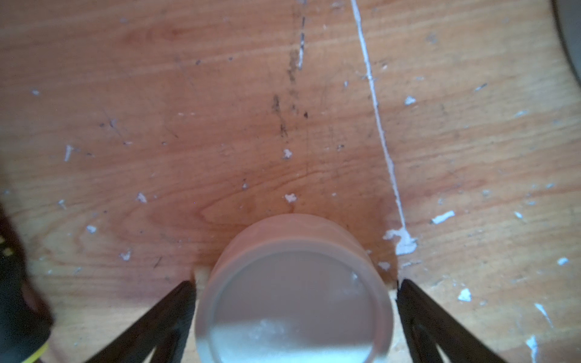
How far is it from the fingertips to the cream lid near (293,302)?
1.9 cm, roughly.

